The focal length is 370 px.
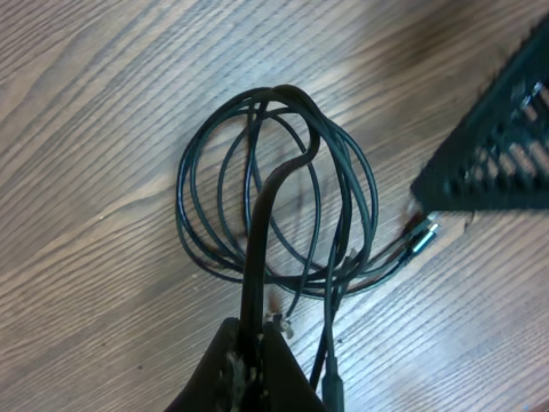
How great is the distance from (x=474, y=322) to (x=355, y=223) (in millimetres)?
143

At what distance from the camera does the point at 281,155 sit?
29.4 cm

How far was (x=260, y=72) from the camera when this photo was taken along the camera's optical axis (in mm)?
283

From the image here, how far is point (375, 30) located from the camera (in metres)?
0.29

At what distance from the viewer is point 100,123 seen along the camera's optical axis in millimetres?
277

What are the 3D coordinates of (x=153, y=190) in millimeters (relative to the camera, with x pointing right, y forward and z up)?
(-95, 288, 12)

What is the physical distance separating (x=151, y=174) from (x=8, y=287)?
0.15 metres

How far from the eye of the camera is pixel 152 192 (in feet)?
0.95

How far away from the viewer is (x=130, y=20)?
0.27m

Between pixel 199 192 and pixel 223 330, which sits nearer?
pixel 223 330

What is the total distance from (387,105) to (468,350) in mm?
228

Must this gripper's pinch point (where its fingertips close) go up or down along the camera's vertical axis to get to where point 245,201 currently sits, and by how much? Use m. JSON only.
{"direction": "up", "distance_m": 0.037}

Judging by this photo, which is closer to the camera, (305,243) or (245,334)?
(245,334)

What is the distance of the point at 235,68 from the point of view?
281 millimetres

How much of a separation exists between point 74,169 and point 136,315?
5.03 inches

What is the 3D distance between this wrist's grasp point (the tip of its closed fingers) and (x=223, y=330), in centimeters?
1.3

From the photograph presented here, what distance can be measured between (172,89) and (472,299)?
30.6 centimetres

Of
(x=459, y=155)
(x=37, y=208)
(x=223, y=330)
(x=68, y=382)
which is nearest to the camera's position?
(x=223, y=330)

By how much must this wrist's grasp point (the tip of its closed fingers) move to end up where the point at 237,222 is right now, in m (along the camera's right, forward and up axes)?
(-0.024, 0.204, 0.021)

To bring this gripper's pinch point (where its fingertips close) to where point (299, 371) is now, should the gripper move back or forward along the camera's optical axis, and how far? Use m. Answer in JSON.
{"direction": "back", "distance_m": 0.028}

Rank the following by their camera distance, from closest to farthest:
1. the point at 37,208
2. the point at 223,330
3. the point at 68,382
1. the point at 223,330
2. the point at 37,208
3. the point at 68,382

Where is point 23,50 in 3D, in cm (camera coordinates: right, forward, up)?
(-18.6, 26.3, 11.5)

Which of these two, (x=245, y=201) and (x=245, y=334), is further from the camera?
(x=245, y=201)

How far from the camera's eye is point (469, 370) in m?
0.34

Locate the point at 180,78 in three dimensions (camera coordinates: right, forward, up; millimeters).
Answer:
(-72, 278, 96)

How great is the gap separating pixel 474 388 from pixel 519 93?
12.64 inches

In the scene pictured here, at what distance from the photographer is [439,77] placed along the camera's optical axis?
298 mm
